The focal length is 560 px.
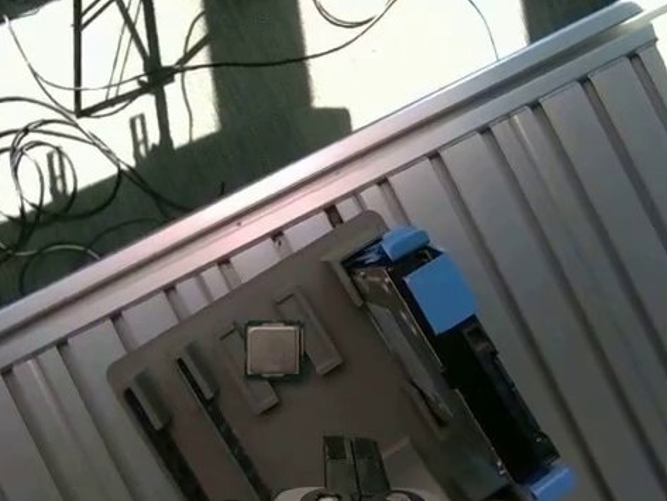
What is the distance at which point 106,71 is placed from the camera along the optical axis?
1.198 metres

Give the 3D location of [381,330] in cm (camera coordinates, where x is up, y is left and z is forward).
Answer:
(-5.0, -3.0, 35.0)

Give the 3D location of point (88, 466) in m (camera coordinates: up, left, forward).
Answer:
(-0.142, 0.162, 0.361)

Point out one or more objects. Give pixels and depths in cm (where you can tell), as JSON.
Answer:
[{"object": "grey holder plate", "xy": [189, 364], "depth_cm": 33.7}, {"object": "floor", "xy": [76, 154], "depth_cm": 119.3}, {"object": "square processor chip", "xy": [272, 349], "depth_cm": 35.2}, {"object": "disk", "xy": [418, 349]}]

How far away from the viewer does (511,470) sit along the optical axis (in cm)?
22.1

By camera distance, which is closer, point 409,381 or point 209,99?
point 409,381

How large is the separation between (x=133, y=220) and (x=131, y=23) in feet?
1.429

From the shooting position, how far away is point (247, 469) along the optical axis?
351mm

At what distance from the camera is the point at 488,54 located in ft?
4.115

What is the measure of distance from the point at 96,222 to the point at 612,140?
1.069 metres

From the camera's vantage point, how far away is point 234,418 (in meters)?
0.360

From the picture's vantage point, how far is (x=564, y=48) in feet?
1.276

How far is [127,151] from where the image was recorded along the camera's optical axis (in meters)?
1.199

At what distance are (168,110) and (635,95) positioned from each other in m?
1.015

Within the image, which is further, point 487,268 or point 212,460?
point 487,268

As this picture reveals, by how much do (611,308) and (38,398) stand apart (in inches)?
15.38

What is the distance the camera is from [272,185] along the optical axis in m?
0.374

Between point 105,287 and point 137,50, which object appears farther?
point 137,50
